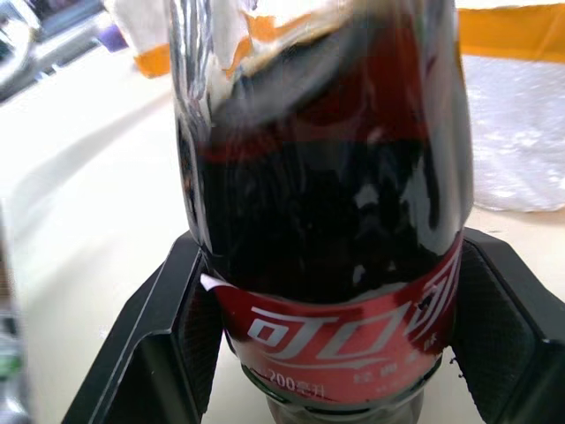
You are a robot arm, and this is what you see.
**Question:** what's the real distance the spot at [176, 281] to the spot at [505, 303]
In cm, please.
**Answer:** 5.9

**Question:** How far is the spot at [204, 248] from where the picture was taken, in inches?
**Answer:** 2.5

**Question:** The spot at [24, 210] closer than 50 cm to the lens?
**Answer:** Yep.

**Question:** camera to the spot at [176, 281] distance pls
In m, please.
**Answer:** 0.065

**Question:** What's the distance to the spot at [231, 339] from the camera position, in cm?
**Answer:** 7.1

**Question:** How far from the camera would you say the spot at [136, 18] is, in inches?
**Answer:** 16.2

